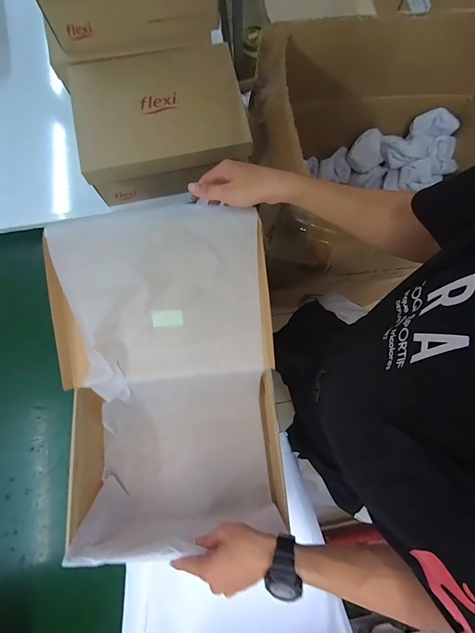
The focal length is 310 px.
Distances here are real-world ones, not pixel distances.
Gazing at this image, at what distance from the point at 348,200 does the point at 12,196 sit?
1.04m

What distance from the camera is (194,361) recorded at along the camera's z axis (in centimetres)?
53.3

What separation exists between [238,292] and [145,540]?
44.5cm

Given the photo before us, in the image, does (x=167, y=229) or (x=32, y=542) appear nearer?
(x=167, y=229)

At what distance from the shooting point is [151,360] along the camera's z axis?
521 mm

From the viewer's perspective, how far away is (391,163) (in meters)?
0.85

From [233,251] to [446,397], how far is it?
0.38m

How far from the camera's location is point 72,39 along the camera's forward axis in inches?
25.32

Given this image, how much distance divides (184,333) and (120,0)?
66.1 cm

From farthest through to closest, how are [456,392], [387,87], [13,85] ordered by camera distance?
[13,85], [387,87], [456,392]

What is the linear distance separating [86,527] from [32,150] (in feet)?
3.45

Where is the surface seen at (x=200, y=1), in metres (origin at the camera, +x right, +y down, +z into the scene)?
(-0.074, -0.626, 0.612)

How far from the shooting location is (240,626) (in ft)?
1.86

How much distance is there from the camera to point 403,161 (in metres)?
0.82

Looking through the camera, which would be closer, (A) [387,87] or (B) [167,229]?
(B) [167,229]

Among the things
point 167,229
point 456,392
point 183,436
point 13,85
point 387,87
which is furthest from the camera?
point 13,85

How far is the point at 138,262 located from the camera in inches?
18.91

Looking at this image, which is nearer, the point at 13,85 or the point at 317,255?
the point at 317,255

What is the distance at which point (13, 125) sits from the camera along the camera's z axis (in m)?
0.90

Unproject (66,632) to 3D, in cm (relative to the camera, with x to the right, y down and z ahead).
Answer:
(-32.7, 60.3, 58.7)

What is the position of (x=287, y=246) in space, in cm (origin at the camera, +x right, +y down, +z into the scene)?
(11.1, -15.7, 68.9)

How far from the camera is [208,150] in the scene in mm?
608

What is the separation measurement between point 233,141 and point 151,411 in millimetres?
564
